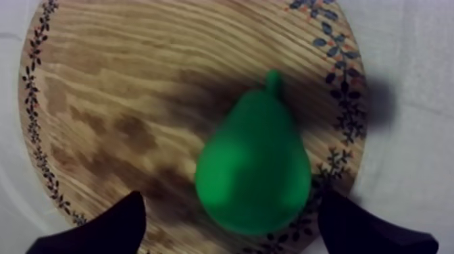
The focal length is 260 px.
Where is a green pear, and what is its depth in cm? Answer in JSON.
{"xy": [254, 169], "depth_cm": 13.0}
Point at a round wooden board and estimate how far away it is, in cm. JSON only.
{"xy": [121, 101], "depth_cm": 20.2}
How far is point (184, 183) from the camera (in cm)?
20.7
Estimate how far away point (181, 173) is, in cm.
20.5
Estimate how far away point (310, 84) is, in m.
0.16
